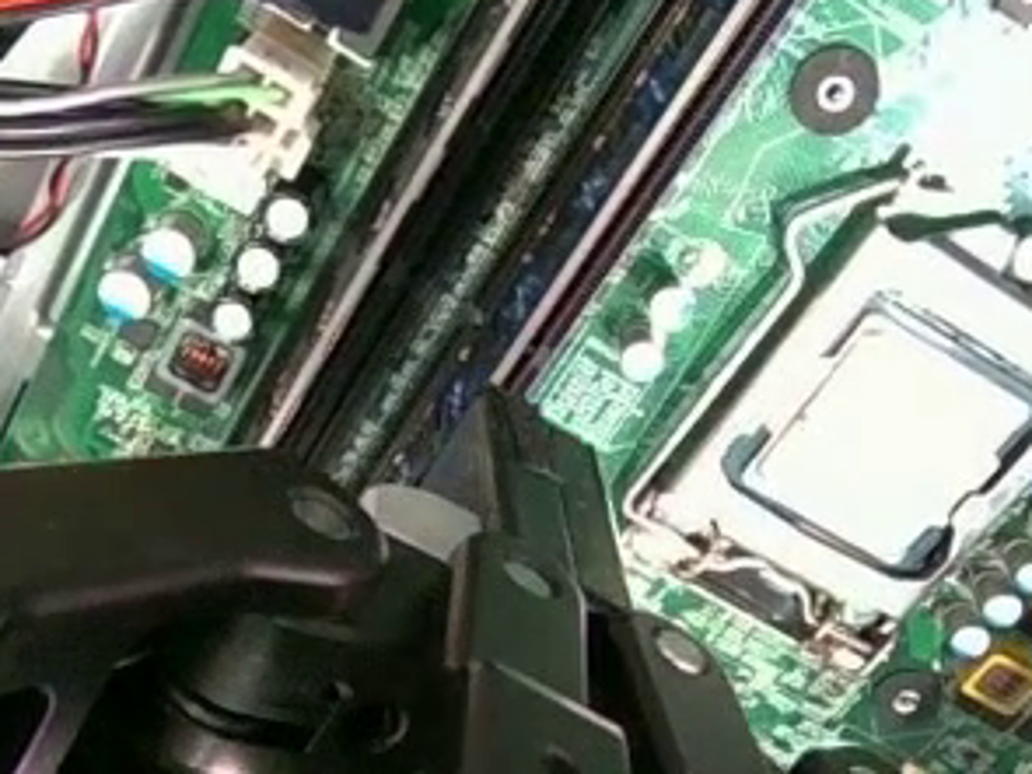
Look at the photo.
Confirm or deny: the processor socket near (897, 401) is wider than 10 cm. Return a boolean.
False
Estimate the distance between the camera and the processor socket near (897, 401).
20.6 cm.
